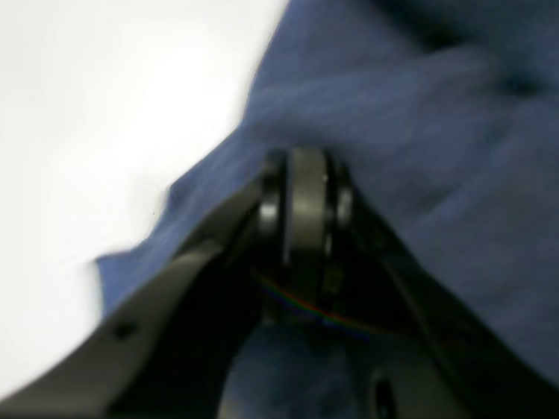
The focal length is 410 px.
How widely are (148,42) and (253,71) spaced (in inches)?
1.47

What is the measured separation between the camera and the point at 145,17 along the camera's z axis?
0.464ft

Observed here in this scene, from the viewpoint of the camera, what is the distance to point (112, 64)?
0.141 meters

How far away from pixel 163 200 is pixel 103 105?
38mm

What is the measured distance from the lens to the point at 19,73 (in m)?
0.140

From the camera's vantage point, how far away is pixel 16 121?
14.0 centimetres

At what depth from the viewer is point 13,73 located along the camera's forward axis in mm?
140

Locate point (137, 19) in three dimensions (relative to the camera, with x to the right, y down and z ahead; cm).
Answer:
(-4.8, -6.6, 14.1)

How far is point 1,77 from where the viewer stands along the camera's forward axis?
14.0 cm

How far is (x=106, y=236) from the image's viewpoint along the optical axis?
141 millimetres

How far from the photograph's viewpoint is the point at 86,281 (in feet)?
0.463

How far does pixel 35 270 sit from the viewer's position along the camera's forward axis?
141 mm

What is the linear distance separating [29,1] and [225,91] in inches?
2.82

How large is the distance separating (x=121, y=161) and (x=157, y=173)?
0.51 inches

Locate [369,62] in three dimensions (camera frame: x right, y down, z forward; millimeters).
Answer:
(31, -51, 138)

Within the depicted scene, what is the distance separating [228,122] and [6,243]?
0.084 metres

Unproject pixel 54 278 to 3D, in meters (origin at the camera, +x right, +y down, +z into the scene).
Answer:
(-0.075, 0.023, 0.141)

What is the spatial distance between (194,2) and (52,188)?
0.262 feet
